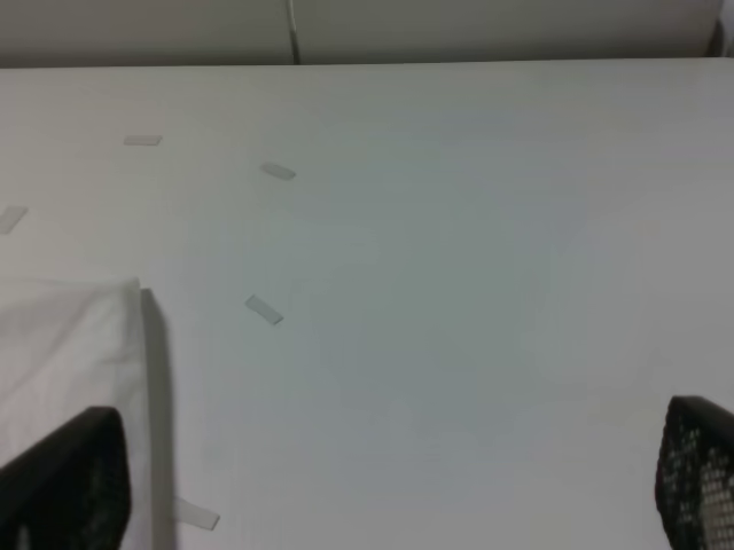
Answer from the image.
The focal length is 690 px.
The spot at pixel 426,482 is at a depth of 13.4 inches.
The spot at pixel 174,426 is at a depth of 14.6 inches.
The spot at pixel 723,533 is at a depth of 4.0 inches.
